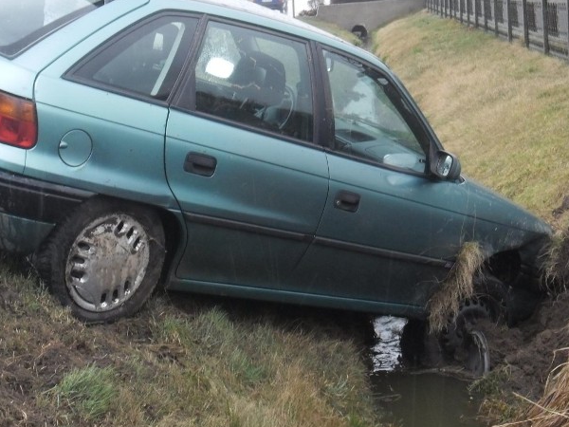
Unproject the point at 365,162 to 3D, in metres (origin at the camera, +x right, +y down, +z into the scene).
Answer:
(0.45, -0.28, 5.59)

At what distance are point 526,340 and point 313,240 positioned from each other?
1906 millimetres

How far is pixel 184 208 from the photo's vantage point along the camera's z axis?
15.8 ft

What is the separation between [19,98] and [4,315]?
93 centimetres

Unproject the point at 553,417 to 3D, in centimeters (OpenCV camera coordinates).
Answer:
(130, 99, 491)

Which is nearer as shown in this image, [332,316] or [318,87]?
[318,87]

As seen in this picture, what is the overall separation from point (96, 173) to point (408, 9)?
42562mm

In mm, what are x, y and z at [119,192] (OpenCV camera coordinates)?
(-748, -96, 4594)

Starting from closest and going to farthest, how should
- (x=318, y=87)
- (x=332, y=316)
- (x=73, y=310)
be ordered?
(x=73, y=310) → (x=318, y=87) → (x=332, y=316)

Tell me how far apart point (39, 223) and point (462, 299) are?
281 cm

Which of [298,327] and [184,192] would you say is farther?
[298,327]

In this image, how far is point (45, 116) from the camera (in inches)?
174

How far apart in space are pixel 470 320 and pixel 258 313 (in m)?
1.47

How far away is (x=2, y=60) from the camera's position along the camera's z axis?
179 inches

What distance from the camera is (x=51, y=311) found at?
4436 mm

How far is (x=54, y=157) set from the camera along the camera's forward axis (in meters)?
4.46

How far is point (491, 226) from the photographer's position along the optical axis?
6190 mm

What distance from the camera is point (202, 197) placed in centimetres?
488

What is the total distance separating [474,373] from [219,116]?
245 cm

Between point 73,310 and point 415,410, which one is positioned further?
point 415,410

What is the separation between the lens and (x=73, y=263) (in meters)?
4.57

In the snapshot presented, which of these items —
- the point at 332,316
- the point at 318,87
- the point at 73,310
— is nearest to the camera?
the point at 73,310

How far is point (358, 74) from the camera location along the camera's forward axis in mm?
5753
